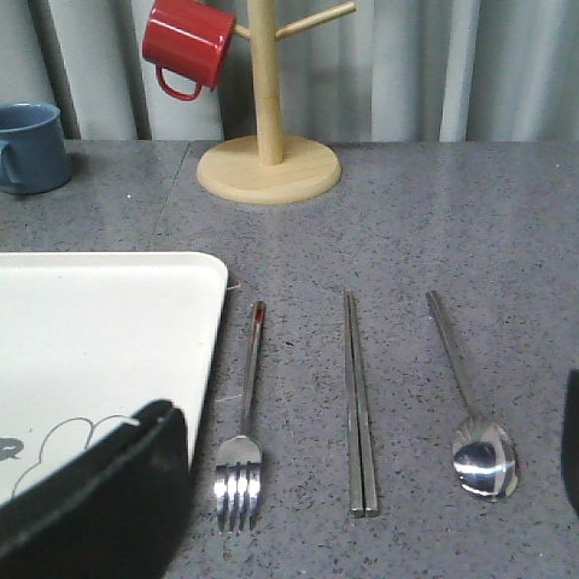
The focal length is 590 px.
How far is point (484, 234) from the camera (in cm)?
54.7
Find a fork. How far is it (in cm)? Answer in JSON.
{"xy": [239, 457], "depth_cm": 32.9}
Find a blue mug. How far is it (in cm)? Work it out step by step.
Pixel: (27, 157)
Opposite edges: (20, 103), (31, 192)
Size in the image = √((31 - 20)² + (192 - 103)²) = 90 px
True size ≈ 8.9 cm
Distance from the camera = focal length × true size / size in the image = 590 × 8.9 / 90 = 58.3 cm
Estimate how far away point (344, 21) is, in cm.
66.5
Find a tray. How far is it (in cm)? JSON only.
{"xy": [97, 334], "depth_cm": 41.3}
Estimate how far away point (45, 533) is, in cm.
7.1
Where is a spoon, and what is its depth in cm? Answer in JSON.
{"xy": [485, 463], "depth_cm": 33.6}
